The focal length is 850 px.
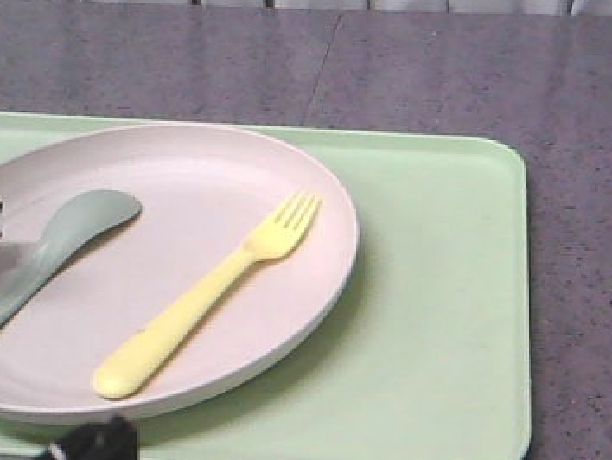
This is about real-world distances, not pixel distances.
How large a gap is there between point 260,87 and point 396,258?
0.759 feet

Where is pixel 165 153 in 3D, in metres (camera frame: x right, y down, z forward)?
(-0.084, -0.046, 0.524)

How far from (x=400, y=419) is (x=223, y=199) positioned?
189 mm

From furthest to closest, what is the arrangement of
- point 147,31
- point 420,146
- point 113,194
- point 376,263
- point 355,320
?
point 147,31 > point 420,146 > point 113,194 > point 376,263 > point 355,320

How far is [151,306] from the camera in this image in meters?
0.433

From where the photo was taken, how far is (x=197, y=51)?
27.16 inches

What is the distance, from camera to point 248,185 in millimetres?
504

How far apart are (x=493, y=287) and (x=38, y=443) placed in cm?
22.3

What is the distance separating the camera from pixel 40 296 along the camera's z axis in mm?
442

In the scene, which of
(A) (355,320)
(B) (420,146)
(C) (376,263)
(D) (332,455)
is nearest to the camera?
(D) (332,455)

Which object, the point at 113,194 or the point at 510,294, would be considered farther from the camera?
the point at 113,194

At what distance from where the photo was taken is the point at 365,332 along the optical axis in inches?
16.15

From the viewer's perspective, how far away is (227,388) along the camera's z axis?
0.361 m

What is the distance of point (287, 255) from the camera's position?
1.495 feet

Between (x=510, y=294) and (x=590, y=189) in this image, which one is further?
(x=590, y=189)

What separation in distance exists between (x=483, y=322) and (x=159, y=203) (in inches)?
7.96

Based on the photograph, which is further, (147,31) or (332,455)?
(147,31)

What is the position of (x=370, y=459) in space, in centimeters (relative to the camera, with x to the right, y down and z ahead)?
(2.7, 9.5, 34.9)

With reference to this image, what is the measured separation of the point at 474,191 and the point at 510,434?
186 mm

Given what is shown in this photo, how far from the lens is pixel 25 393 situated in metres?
0.393

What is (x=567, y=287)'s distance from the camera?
42.9 centimetres

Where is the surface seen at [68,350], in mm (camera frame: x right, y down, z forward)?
(-110, 56, 412)

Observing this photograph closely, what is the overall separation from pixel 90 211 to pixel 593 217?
28.0 cm
